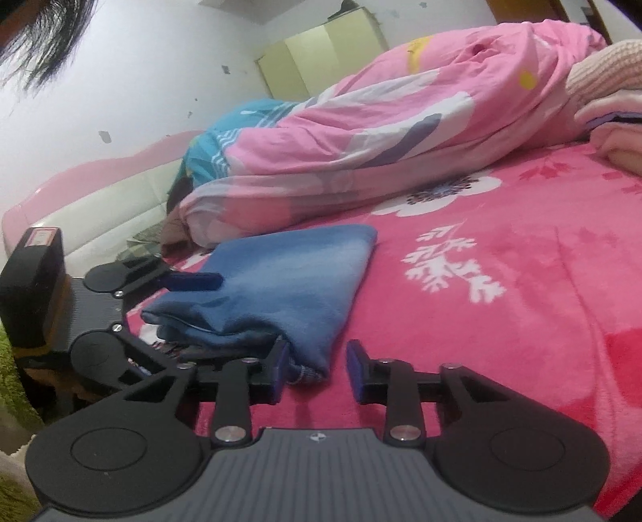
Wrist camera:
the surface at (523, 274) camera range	184mm
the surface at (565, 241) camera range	191mm
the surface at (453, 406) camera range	69mm
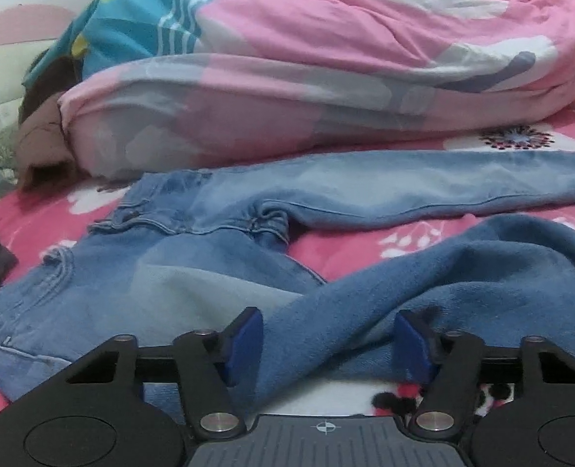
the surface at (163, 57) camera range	475mm
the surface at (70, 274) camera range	245mm
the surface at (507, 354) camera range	83mm
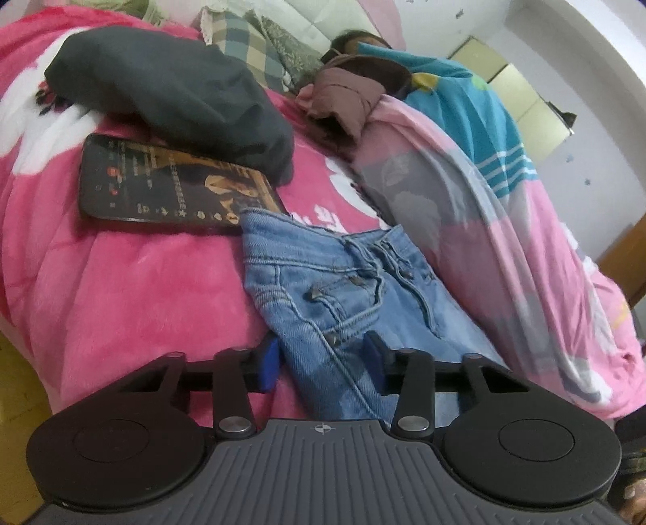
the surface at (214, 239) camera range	174mm
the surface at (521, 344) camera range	449mm
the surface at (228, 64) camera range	274mm
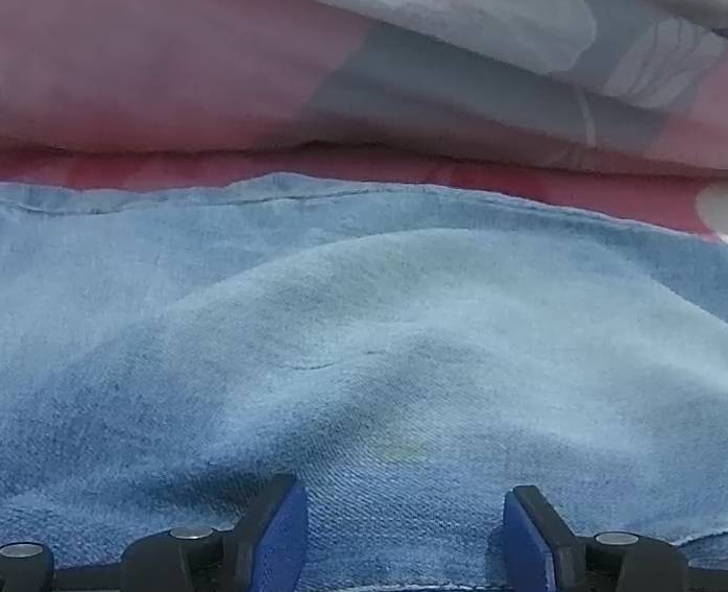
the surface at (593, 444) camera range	159mm
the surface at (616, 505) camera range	144mm
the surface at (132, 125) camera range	316mm
